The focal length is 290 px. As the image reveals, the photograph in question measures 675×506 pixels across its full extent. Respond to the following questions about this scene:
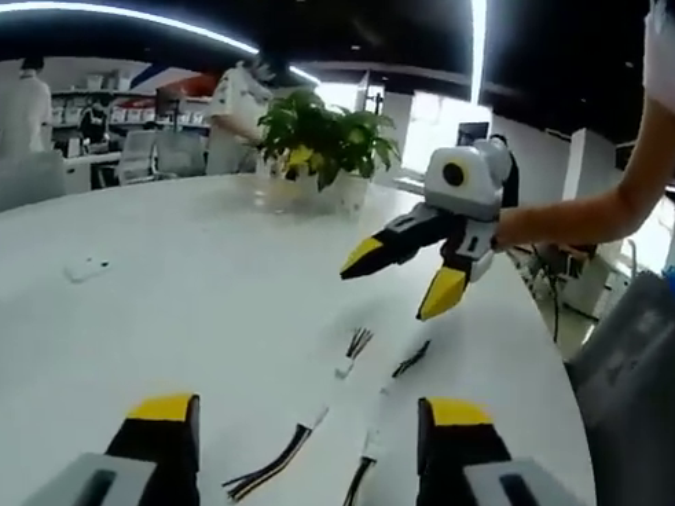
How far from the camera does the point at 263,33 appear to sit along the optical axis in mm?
3796

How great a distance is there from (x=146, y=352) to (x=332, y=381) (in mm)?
155

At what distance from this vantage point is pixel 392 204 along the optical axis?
3.801 feet

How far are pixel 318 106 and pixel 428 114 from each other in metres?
5.217

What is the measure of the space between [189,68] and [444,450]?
21.893 ft

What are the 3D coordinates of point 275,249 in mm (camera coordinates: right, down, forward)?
(-100, -6, 462)

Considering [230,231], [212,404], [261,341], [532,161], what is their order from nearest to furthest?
[212,404] → [261,341] → [230,231] → [532,161]

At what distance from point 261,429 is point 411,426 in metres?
0.106

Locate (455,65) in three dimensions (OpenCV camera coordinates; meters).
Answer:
(1.985, -3.057, 3.724)

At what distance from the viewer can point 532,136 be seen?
13.715 ft

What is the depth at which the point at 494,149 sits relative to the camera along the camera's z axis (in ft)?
0.782

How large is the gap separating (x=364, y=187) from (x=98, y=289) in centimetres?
63.6

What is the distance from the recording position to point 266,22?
3413mm

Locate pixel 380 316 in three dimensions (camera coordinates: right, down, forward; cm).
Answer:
(4.9, 7.2, 32.2)

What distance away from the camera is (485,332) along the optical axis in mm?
327

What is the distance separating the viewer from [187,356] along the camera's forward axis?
200mm

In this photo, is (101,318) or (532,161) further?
(532,161)

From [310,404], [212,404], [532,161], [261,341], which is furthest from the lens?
[532,161]

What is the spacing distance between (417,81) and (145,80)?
5483 millimetres

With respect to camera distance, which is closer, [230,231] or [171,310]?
[171,310]

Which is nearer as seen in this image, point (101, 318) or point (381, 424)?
point (381, 424)

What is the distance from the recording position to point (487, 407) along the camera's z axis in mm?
202

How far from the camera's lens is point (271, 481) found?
12.2cm
